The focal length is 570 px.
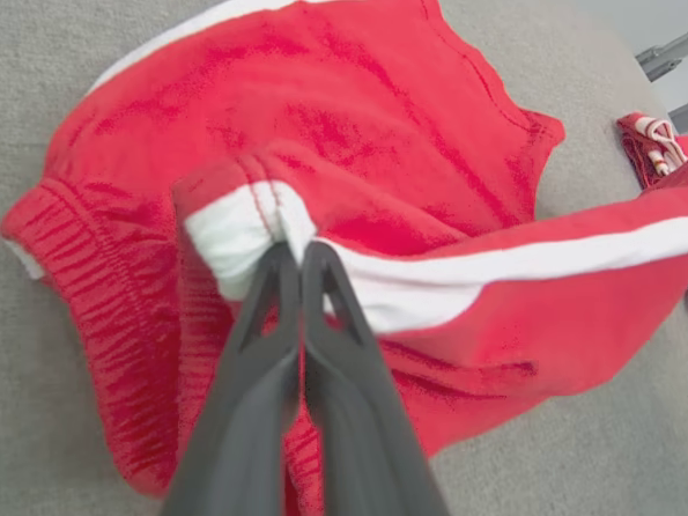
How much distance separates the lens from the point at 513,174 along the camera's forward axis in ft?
1.047

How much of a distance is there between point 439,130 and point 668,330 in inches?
8.59

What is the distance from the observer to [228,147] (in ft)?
0.672

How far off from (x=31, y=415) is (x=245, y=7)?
182mm

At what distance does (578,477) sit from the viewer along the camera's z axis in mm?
284

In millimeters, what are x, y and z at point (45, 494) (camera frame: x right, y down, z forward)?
(-80, 64, 150)

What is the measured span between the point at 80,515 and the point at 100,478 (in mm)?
10

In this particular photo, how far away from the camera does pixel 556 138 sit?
13.83 inches

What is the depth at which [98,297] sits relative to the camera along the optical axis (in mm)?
148

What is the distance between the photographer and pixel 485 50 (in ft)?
1.235

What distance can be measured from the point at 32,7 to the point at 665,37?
121.1cm

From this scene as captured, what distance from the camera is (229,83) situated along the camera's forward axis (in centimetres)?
22.1

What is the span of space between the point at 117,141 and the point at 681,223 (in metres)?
0.190

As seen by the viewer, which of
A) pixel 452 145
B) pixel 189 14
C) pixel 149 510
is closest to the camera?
pixel 149 510

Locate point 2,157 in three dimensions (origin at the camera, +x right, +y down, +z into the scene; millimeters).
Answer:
(-107, -31, 169)

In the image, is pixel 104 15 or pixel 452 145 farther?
pixel 452 145

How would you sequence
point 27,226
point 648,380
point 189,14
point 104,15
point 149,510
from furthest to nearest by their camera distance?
1. point 648,380
2. point 189,14
3. point 104,15
4. point 149,510
5. point 27,226

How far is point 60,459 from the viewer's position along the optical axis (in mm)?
155

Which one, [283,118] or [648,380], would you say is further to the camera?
[648,380]

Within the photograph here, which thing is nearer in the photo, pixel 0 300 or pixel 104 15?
pixel 0 300

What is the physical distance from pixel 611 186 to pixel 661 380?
13.3cm

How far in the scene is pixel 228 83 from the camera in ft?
0.724

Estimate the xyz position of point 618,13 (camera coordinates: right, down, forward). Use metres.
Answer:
(0.490, -0.436, 0.996)
